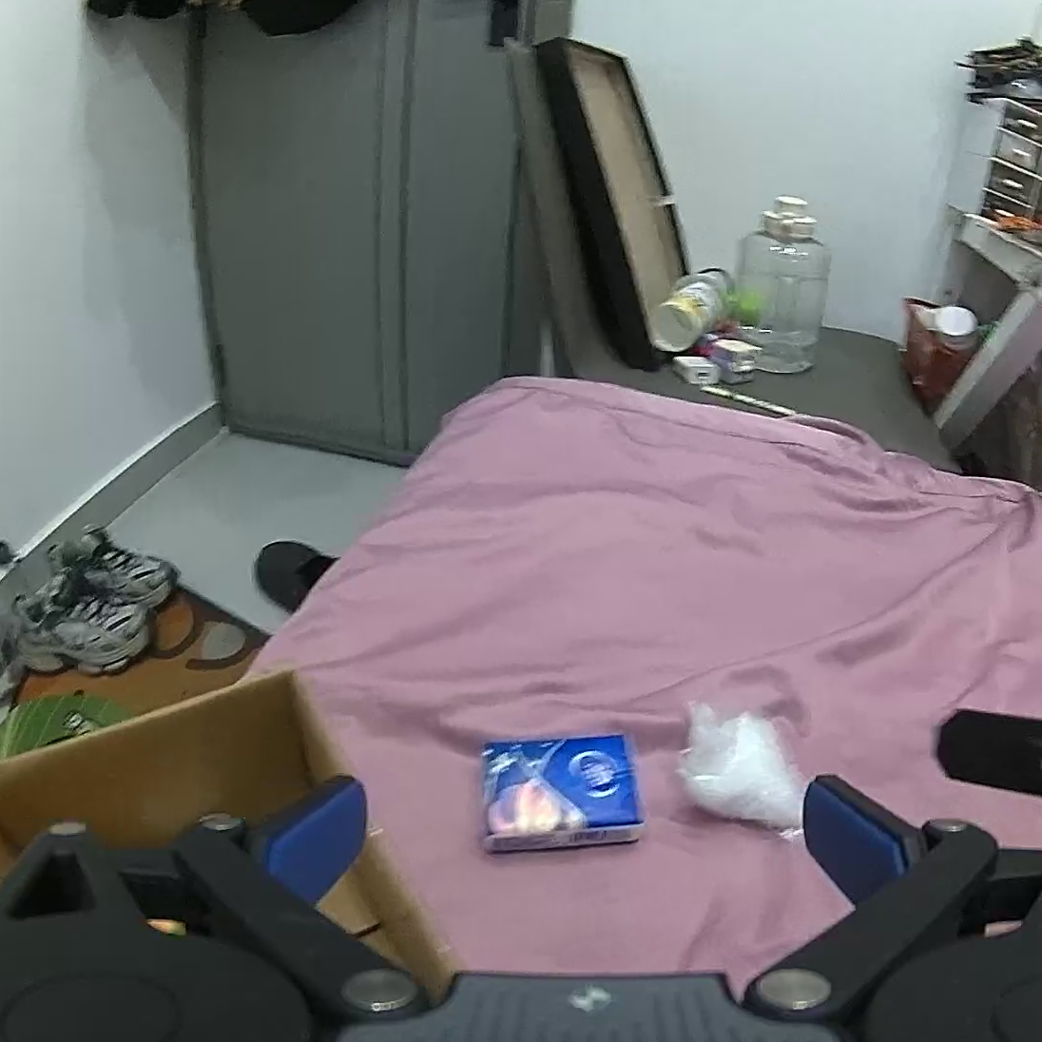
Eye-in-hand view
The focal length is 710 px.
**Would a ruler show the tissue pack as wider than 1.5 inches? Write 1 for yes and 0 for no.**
1

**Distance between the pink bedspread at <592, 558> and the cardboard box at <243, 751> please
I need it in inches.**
10.5

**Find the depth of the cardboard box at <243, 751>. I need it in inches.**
10.4

